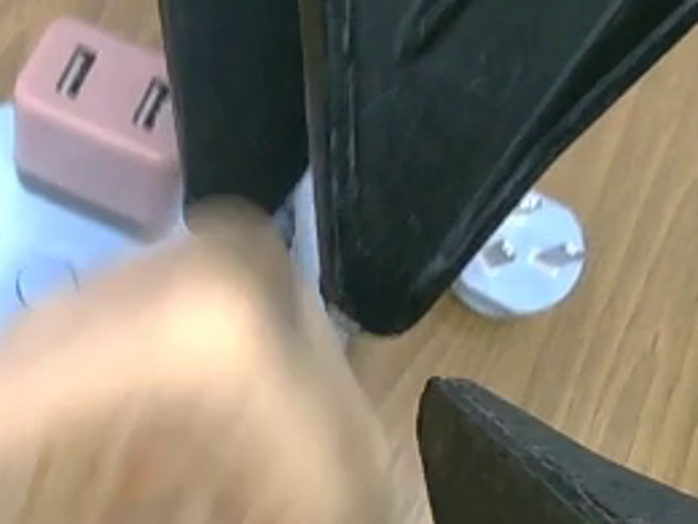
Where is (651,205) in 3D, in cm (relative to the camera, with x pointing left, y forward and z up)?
(-9.3, 35.0, 1.7)

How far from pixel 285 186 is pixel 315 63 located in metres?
0.07

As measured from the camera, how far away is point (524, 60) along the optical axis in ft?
0.42

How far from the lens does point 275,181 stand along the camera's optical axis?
7.27 inches

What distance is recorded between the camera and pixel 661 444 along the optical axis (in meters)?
0.32

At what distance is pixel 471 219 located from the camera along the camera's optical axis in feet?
0.43

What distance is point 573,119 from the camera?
0.427 ft

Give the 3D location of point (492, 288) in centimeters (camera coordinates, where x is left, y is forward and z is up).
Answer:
(-3.8, 29.8, -0.8)

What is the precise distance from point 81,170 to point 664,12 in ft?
0.47

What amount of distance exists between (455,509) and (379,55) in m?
0.06

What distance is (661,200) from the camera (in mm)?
351

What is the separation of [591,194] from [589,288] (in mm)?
32

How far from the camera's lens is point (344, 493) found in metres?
0.14

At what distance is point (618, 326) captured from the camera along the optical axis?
1.082ft

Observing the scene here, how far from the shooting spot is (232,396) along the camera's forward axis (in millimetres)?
132

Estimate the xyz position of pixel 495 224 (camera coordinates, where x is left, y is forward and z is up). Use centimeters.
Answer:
(-1.7, 13.2, 0.4)
